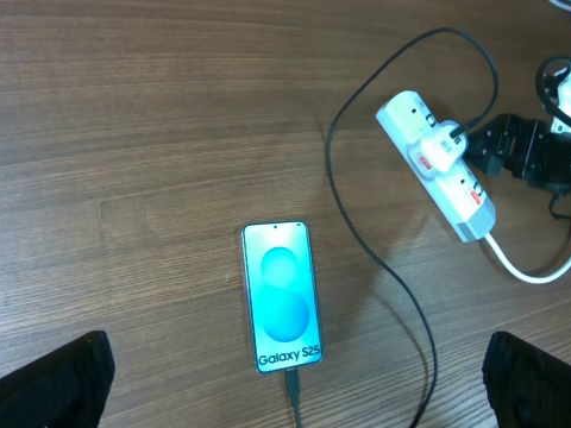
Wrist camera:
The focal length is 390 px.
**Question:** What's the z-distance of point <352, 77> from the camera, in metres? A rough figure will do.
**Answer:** About 0.48 m from the camera.

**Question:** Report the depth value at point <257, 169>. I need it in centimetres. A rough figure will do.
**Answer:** 42 cm, roughly.

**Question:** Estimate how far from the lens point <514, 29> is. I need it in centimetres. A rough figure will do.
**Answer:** The depth is 61 cm.

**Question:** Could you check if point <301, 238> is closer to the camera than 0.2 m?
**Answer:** no

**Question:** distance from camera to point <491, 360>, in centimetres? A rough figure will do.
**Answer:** Somewhere near 9 cm.

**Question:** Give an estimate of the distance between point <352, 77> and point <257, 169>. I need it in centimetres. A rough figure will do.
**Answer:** Straight line: 18 cm.

